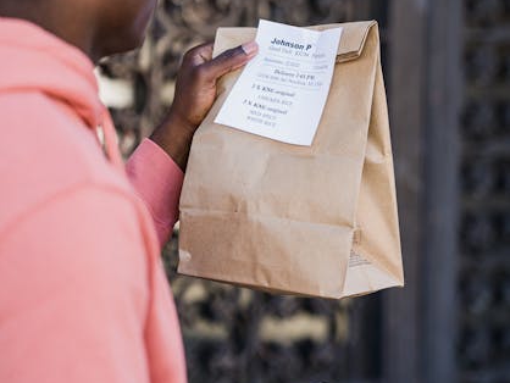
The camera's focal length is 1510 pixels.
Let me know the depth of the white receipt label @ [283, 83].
approx. 151.3 cm
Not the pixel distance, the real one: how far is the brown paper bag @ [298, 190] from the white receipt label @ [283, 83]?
approx. 12.1 cm
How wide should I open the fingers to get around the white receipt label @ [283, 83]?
approx. 8.7 cm
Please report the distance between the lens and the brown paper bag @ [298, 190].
approx. 145.5 cm
